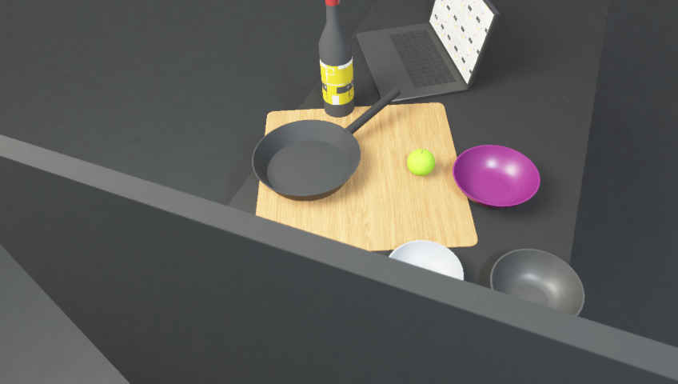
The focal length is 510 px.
Q1. Looking at this photo, what's the depth of pixel 512,47?
[A] 229.3 cm
[B] 89.1 cm
[C] 143.0 cm
[D] 55.6 cm
A1. C

Q2. What distance separates the laptop at 431,51 from the camera?
[A] 76.4 cm
[B] 141.4 cm
A2. B

Q3. Say how far the laptop at 431,51 is from pixel 456,243.
[A] 25.8 cm
[B] 65.2 cm
[C] 41.0 cm
[D] 103.7 cm
A3. B

Q4. Check if the bowl at 539,280 is closer to camera than the bottle at 336,64.
[A] No
[B] Yes
A4. B

Q5. How far is pixel 520,182 from me, looking through this camera?
[A] 60.9 cm
[B] 106.7 cm
A5. B

